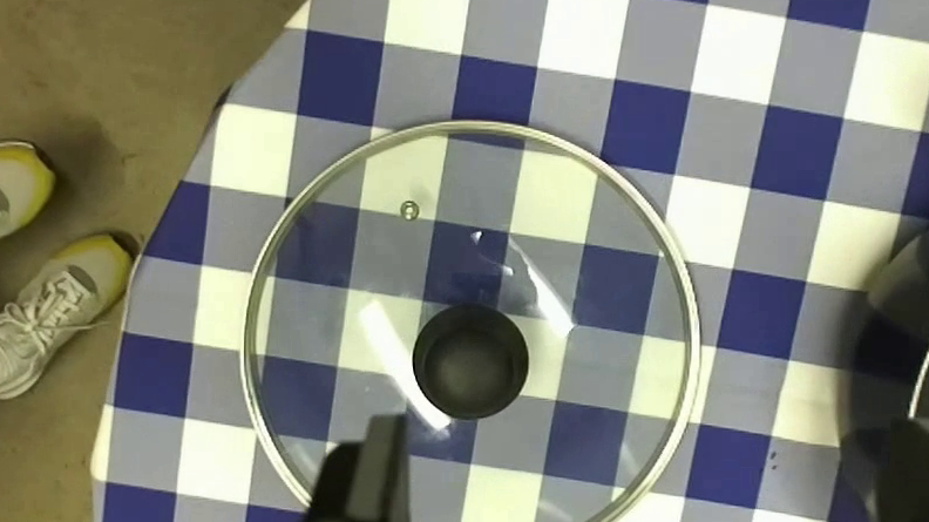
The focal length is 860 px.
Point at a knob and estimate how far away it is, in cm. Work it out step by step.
Location: (469, 360)
Opposite edges: (429, 319), (512, 402)
Size in the image = sqrt((512 - 429)^2 + (402 - 319)^2) = 117 px
Real size ≈ 5.9 cm
Depth = focal length * real size / size in the image = 860 * 5.9 / 117 = 43.4 cm
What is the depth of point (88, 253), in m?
1.139
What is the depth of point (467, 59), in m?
0.444
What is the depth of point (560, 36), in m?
0.441
